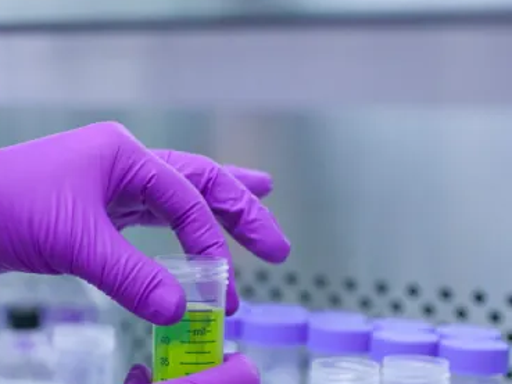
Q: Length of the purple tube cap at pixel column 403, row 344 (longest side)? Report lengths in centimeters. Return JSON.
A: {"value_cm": 3.2}
